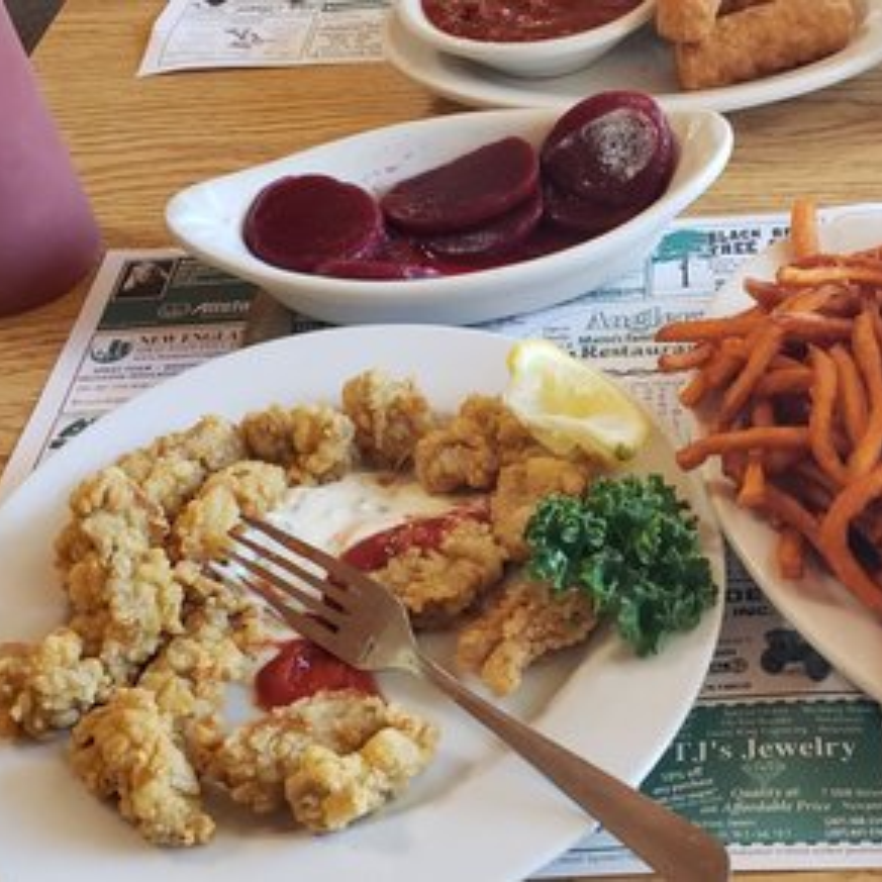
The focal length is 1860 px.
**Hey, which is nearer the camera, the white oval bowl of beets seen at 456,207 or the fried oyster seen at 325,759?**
The fried oyster.

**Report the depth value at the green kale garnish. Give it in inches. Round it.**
Around 19 inches.

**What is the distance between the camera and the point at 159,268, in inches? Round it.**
Around 26 inches.

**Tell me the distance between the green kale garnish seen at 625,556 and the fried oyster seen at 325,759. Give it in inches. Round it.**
Around 4 inches.

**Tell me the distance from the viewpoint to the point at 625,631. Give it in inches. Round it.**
Around 19 inches.

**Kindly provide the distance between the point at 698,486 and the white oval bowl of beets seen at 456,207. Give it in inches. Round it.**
Around 7 inches.

